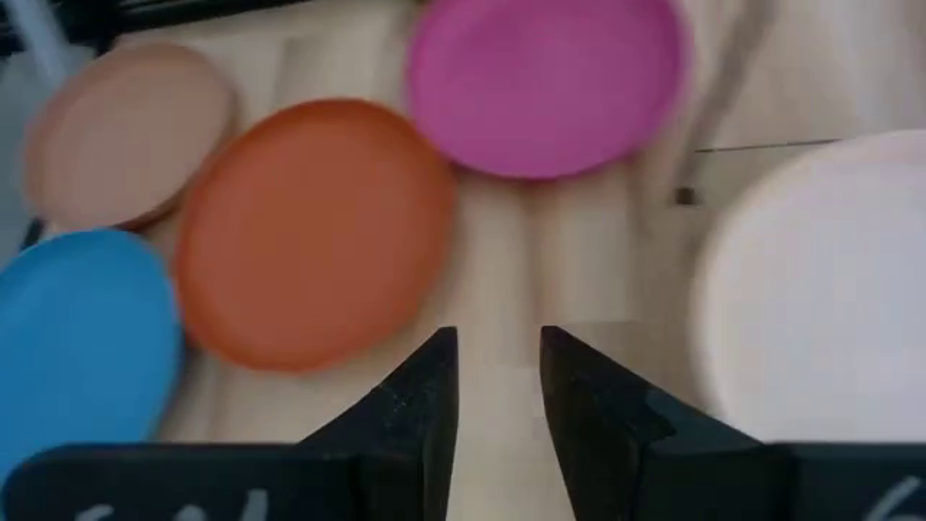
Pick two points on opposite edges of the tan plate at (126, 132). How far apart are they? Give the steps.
Actual size ≈ 18.7 cm
Edge pixels: (55, 222), (192, 51)
Size in pixels = √((192 − 55)² + (222 − 51)²) = 219 px
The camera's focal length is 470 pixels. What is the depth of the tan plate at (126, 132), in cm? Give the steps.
Depth = focal length × actual size ÷ size in pixels = 470 × 18.7 ÷ 219 = 40.1 cm
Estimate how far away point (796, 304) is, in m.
0.203
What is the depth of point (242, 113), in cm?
39.9
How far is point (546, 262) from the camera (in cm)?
29.5
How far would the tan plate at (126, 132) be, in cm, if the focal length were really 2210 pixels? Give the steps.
Depth = focal length × actual size ÷ size in pixels = 2210 × 18.7 ÷ 219 = 188.7 cm
